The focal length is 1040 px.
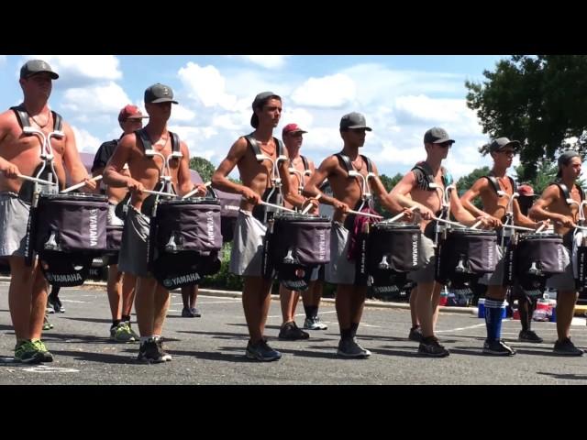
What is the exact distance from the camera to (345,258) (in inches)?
352

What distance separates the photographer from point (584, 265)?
34.7 feet

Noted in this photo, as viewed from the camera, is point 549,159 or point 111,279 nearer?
point 111,279

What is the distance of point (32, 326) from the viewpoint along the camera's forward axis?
770 centimetres

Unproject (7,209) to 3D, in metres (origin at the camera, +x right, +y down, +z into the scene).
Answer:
(-2.05, -0.08, 7.48)

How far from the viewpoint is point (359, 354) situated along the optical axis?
29.3 ft

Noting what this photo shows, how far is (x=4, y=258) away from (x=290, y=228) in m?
2.16

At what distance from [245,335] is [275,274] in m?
3.09

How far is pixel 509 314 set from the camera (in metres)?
16.9

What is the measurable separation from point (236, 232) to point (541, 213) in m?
3.72

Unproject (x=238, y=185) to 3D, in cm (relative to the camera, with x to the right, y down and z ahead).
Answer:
(-43, -27, 831)

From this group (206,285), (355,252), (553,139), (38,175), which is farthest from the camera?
(553,139)

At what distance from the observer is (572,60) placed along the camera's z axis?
3103cm

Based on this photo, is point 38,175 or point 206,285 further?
point 206,285

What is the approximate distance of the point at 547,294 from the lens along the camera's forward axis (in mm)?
17125

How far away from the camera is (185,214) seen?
7477mm

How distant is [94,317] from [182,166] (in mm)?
5553

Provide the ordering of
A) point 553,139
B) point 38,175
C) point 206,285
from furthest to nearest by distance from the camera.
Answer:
1. point 553,139
2. point 206,285
3. point 38,175

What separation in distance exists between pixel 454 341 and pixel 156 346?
194 inches

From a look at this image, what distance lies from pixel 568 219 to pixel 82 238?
5484 mm

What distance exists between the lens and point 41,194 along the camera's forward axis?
7.24 metres

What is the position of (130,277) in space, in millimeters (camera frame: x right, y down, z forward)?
(-1601, 564, 10258)

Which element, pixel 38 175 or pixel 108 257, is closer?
pixel 38 175
